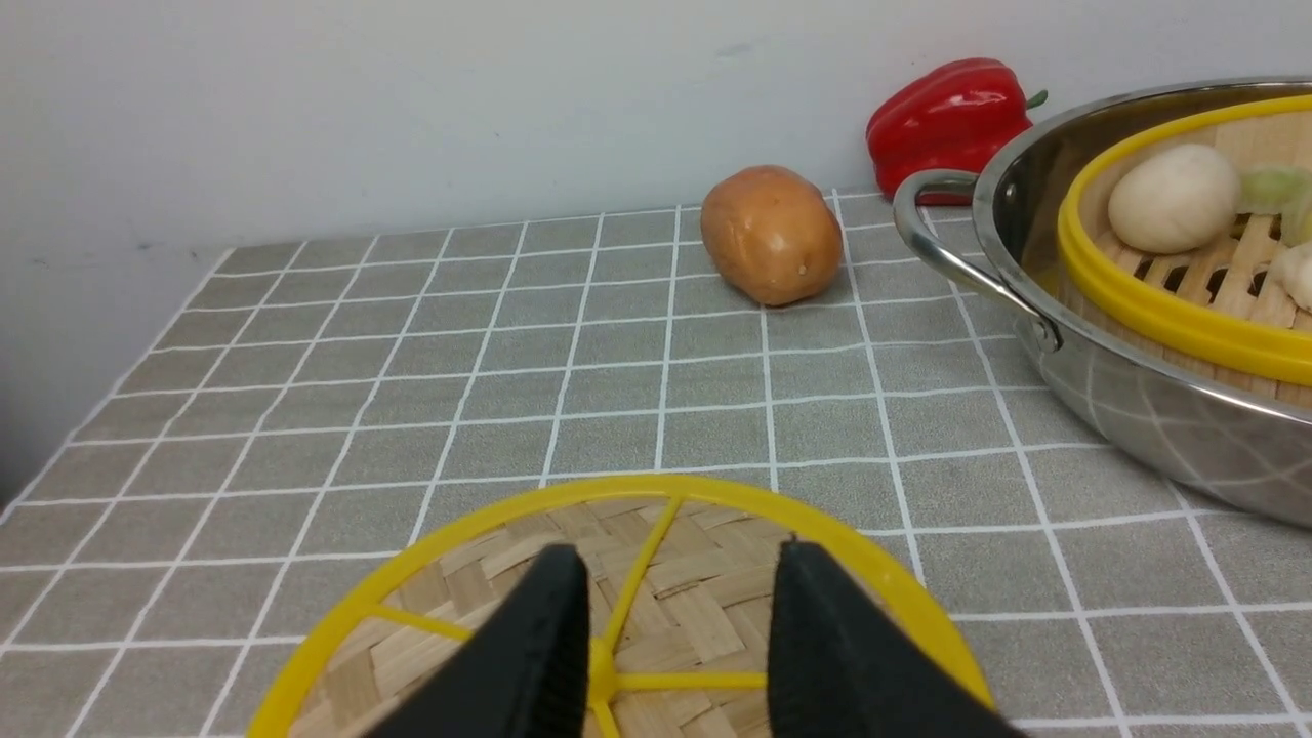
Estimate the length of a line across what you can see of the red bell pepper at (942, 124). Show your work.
Actual span ≈ 10.6 cm
Endpoints: (868, 147), (1046, 92)
Apparent span = √((1046 − 868)² + (147 − 92)²) = 186 px
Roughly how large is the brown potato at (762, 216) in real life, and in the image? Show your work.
Actual span ≈ 7.2 cm
Endpoints: (740, 171), (803, 298)
Apparent span = √((803 − 740)² + (298 − 171)²) = 142 px
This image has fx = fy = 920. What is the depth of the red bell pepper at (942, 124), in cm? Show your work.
Depth = focal length × actual span ÷ apparent span = 920 × 10.6 ÷ 186 = 52.4 cm
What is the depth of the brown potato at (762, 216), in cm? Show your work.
Depth = focal length × actual span ÷ apparent span = 920 × 7.2 ÷ 142 = 46.6 cm
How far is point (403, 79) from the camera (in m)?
0.536
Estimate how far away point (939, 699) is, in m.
0.080
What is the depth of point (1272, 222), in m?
0.390
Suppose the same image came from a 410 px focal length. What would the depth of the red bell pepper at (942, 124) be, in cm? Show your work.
Depth = focal length × actual span ÷ apparent span = 410 × 10.6 ÷ 186 = 23.4 cm
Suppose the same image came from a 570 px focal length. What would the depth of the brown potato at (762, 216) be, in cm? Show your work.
Depth = focal length × actual span ÷ apparent span = 570 × 7.2 ÷ 142 = 28.9 cm
